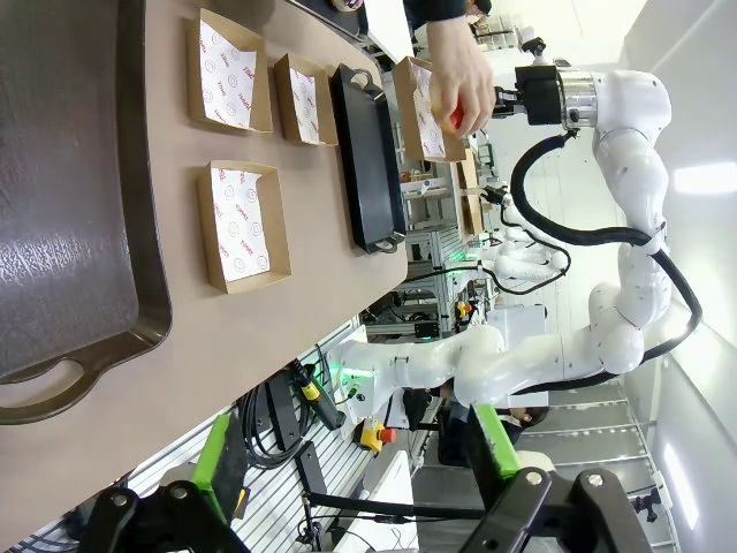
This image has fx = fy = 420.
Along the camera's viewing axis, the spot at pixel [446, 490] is 12.2ft out.
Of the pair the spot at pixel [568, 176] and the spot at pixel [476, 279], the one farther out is the spot at pixel [568, 176].
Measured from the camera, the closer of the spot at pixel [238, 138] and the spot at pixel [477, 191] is the spot at pixel [238, 138].
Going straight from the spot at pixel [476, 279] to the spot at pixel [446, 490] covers 7.5ft.
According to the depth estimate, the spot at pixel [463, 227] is 7.7ft from the camera.
